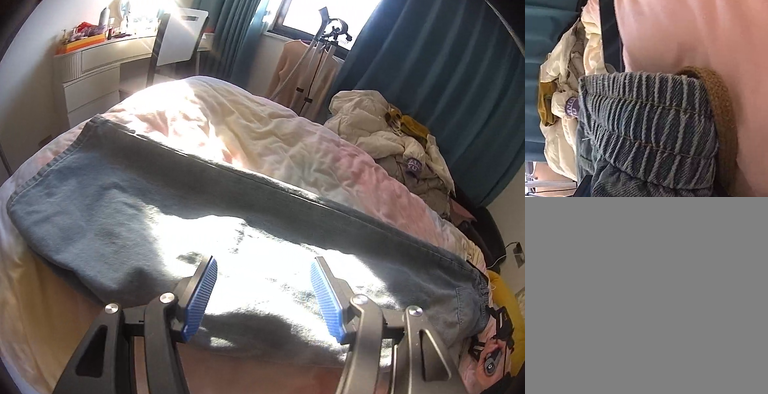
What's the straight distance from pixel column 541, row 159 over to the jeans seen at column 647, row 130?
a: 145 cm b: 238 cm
a
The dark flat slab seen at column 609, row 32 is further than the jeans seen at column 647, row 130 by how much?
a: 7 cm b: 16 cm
b
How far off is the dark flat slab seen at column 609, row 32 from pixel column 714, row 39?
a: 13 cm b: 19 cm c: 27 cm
b
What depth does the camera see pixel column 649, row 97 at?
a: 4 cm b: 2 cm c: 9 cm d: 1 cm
c
